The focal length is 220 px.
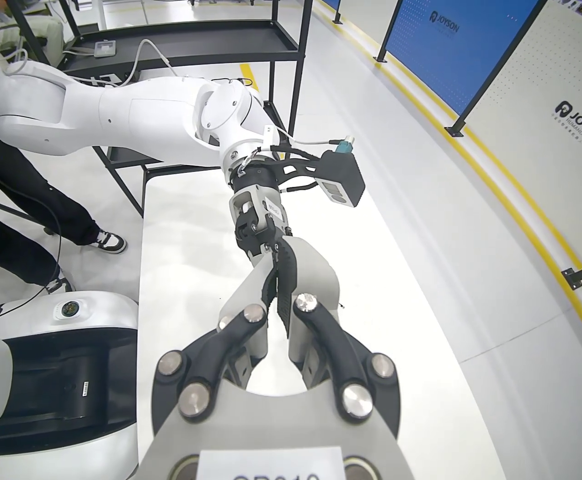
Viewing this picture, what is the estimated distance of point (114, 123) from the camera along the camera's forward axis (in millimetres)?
276

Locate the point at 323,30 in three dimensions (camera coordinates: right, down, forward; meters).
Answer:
(0.425, -2.798, 2.849)

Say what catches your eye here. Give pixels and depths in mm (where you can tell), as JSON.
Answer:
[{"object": "black metal rack", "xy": [180, 45], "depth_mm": 709}, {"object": "zip tie", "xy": [341, 305]}]

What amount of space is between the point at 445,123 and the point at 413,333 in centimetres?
216.5

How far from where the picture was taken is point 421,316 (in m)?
0.465

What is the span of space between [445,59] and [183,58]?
2182 mm

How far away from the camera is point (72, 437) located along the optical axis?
16.80 inches

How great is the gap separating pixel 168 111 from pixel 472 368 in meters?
1.441

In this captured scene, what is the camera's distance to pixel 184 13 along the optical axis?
8.114 feet

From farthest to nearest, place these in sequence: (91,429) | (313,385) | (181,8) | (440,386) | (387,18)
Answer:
(181,8) → (387,18) → (91,429) → (440,386) → (313,385)

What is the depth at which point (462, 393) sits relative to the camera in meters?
0.398

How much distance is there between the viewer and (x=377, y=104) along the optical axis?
6.594 ft

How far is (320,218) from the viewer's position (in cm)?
56.2

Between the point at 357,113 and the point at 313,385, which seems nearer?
the point at 313,385

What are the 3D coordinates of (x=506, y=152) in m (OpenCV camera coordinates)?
(1.582, -0.634, 1.579)

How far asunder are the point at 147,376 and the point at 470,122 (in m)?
2.484

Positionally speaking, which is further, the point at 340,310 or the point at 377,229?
the point at 377,229

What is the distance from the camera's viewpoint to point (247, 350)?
77mm
